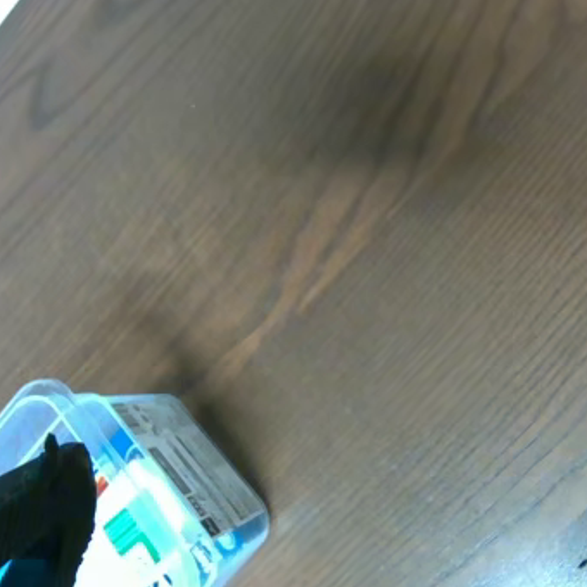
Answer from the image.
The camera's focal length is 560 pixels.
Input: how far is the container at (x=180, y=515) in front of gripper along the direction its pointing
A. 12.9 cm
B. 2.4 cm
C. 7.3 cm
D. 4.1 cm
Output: A. 12.9 cm
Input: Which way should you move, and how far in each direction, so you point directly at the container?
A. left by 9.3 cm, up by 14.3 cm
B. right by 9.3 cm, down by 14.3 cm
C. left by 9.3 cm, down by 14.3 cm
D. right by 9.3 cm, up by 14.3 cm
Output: C. left by 9.3 cm, down by 14.3 cm
